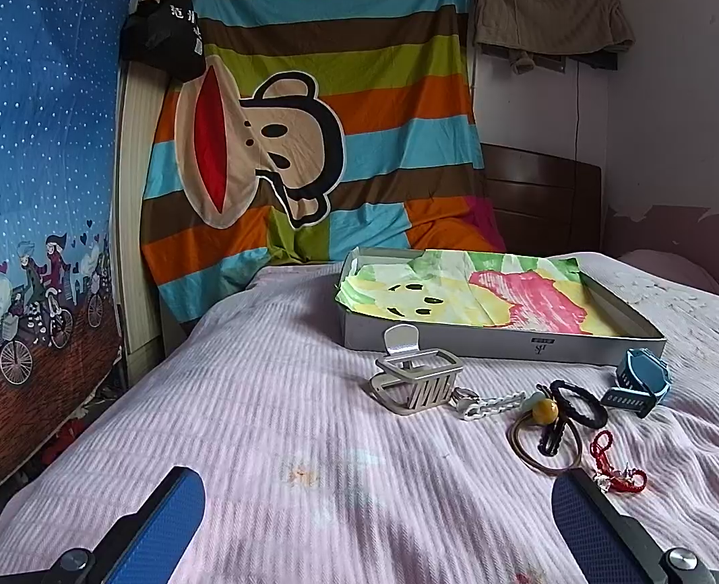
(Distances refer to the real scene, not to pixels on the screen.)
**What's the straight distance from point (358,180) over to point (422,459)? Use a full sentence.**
A straight line from point (358,180) to point (422,459) would be 1.43 metres long.

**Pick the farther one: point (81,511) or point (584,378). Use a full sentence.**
Between point (584,378) and point (81,511), the one that lies farther from the camera is point (584,378).

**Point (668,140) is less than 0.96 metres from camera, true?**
nope

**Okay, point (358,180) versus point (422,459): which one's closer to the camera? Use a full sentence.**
Between point (358,180) and point (422,459), the one closer to the camera is point (422,459).

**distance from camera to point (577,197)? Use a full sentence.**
The camera is separated from point (577,197) by 1.73 metres.

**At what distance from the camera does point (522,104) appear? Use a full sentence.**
The z-distance from the camera to point (522,104) is 1.70 metres.

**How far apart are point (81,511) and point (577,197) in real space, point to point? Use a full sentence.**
Taking depth into account, point (81,511) and point (577,197) are 2.03 metres apart.

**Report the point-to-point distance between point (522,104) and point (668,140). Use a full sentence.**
The distance of point (522,104) from point (668,140) is about 0.69 metres.

